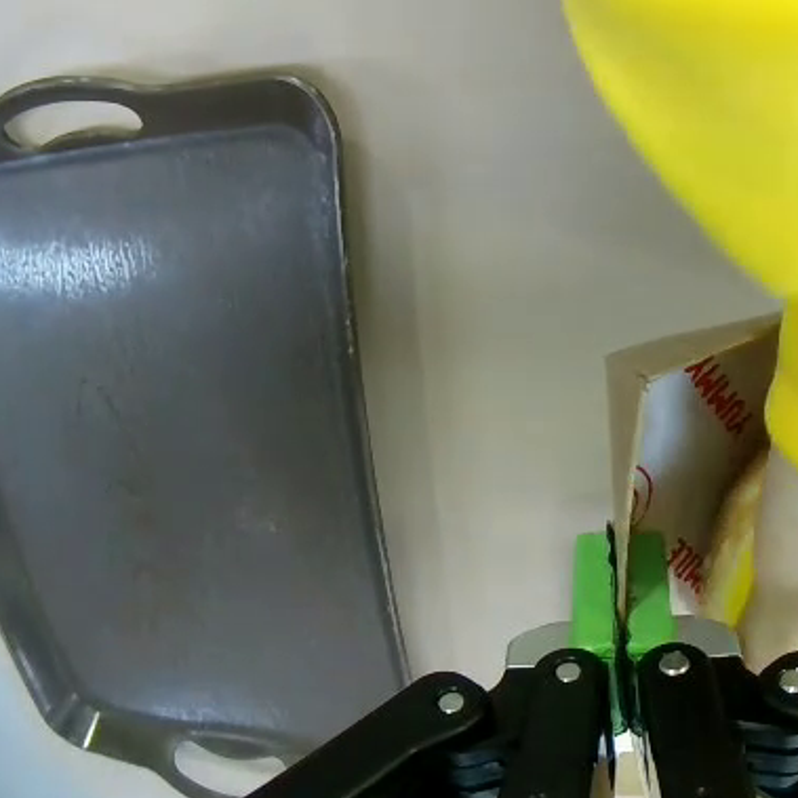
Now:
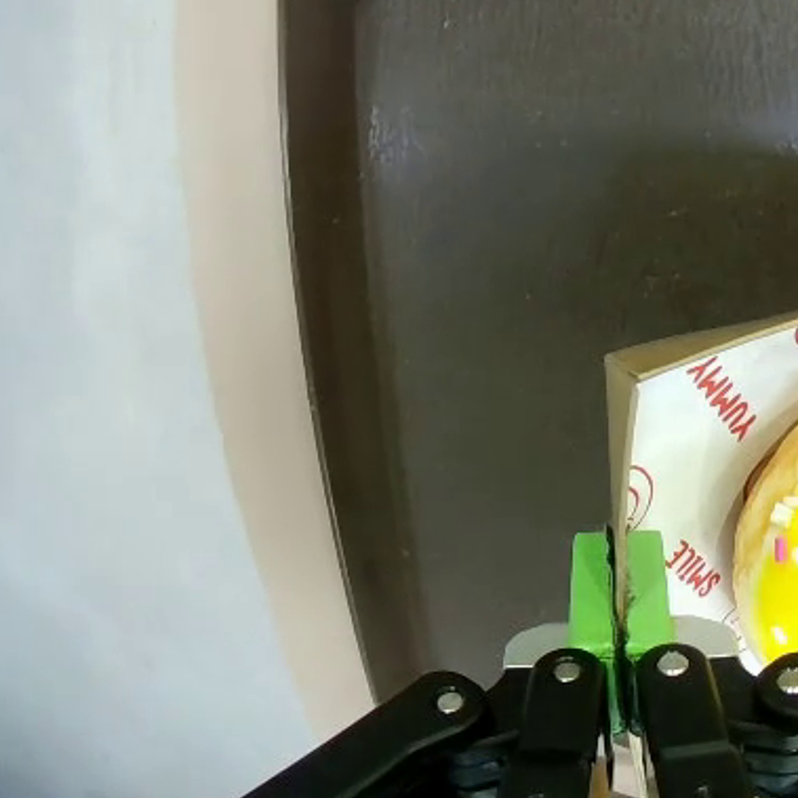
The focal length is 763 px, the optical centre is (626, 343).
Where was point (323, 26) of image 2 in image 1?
out of view
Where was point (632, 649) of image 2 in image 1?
on the gripper
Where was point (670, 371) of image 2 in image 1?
moved
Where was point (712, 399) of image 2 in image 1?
moved
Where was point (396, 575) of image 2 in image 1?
[23, 599]
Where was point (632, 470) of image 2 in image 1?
moved
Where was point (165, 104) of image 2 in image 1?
out of view
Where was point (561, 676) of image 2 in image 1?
on the gripper
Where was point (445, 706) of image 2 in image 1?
on the gripper
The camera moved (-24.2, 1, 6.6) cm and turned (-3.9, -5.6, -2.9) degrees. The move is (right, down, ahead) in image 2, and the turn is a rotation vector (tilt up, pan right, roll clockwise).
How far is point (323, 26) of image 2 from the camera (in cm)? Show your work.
Same point in image 1: out of view, so can't triangulate
Depth by eye ~ 23.7 cm
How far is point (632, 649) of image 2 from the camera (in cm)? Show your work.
Same point in image 1: it moves with the camera, so can't triangulate
Depth by eye ~ 11.0 cm
